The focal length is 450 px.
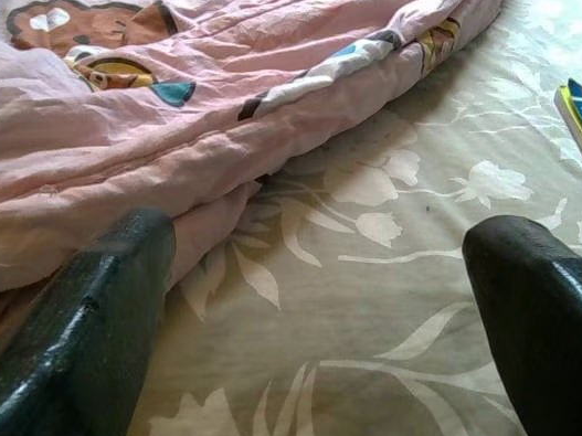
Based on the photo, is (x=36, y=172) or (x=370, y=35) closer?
(x=36, y=172)

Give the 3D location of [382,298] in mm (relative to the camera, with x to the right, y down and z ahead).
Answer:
(55, 49, 267)

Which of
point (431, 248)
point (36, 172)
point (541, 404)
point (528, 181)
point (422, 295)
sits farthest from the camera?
point (528, 181)

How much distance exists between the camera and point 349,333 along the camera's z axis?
255 millimetres

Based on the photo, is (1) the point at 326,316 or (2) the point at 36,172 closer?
(2) the point at 36,172

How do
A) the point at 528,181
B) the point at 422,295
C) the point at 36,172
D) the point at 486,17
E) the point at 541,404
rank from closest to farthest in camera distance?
1. the point at 541,404
2. the point at 36,172
3. the point at 422,295
4. the point at 528,181
5. the point at 486,17

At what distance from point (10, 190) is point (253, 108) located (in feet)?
0.45

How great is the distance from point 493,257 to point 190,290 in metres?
0.21

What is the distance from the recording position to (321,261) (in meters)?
0.28

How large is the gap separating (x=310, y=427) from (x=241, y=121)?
0.18 metres

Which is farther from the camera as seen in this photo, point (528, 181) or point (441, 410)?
point (528, 181)

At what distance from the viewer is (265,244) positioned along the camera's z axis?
29.1 centimetres

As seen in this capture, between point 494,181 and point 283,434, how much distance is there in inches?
9.08

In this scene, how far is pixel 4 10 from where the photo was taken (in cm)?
46.0

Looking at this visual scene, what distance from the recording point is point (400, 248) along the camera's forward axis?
0.29m

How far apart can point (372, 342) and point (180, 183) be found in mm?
141

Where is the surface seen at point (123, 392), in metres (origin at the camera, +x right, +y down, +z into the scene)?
(-0.028, 0.029, 0.073)

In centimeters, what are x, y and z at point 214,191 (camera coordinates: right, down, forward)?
(-4.6, -1.6, 26.2)

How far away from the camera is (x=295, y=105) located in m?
0.28

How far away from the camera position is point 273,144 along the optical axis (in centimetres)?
27.7

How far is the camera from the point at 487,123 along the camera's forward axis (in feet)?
1.23

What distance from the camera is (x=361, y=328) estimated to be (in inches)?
10.12

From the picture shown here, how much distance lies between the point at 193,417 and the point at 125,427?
7.23 inches
